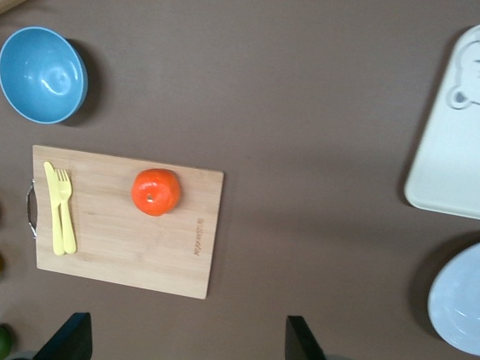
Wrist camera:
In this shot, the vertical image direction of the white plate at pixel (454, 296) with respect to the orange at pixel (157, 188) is down.
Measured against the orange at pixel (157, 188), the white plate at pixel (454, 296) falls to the right in the image.
